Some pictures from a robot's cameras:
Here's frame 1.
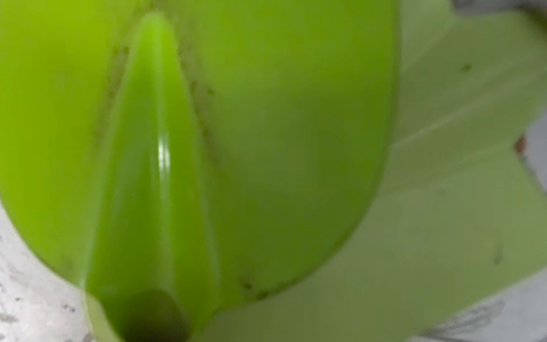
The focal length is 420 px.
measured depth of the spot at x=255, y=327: 9.6 centimetres
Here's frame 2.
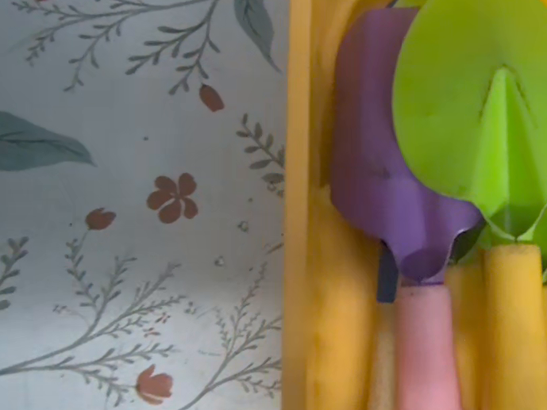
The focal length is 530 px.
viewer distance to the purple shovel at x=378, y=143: 17.5 centimetres
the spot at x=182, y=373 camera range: 19.8 centimetres
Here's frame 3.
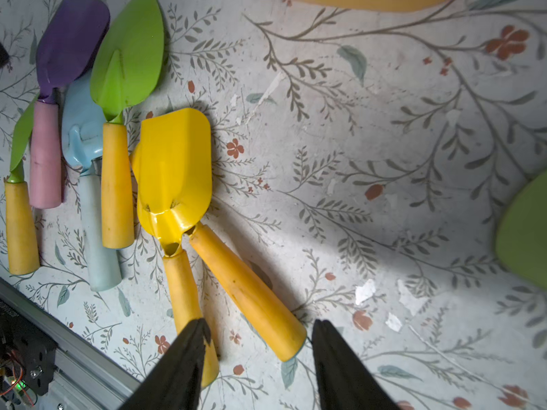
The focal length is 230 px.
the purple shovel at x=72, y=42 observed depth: 20.3 centimetres
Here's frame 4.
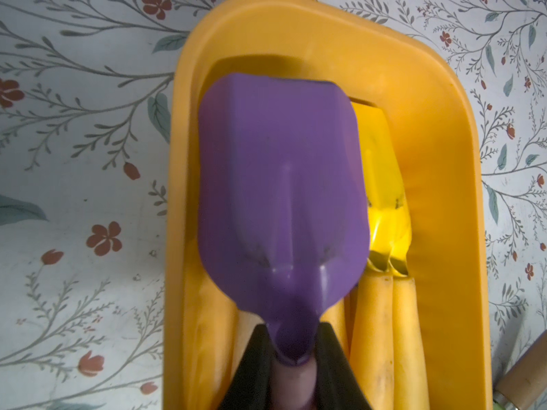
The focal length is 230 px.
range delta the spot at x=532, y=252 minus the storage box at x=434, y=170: 9.6 centimetres
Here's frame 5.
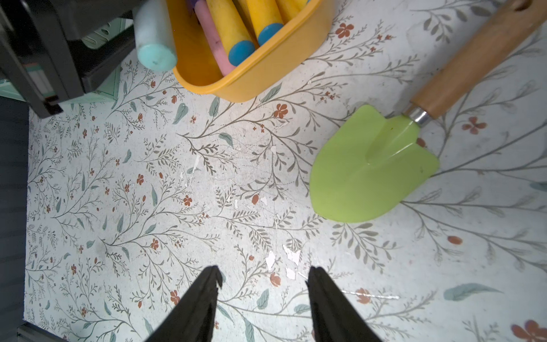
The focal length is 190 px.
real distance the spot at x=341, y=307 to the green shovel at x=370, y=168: 12.7 centimetres
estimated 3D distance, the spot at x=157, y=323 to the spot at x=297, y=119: 32.6 centimetres
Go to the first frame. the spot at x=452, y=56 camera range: 9.3 centimetres
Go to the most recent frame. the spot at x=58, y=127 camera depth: 44.0 centimetres
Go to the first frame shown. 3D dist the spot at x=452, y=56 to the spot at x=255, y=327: 6.5 centimetres
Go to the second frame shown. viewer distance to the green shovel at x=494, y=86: 16.2 centimetres
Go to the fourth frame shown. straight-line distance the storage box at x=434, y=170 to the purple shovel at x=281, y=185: 12.1 centimetres
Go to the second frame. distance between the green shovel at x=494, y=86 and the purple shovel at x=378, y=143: 4.1 centimetres
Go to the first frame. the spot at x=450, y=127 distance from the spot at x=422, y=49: 1.5 centimetres
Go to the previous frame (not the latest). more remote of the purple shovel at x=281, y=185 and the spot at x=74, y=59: the spot at x=74, y=59
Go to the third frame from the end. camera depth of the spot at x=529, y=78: 12.5 centimetres
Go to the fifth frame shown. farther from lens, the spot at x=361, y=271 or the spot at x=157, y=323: the spot at x=157, y=323
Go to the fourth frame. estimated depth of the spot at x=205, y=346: 13.2 centimetres
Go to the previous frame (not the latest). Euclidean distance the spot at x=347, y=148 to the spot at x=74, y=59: 15.1 centimetres
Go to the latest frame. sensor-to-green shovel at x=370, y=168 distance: 16.6 centimetres
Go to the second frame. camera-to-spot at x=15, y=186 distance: 21.2 centimetres
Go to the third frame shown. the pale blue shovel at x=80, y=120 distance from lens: 20.8 centimetres
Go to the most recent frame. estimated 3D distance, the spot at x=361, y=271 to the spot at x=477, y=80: 15.7 centimetres
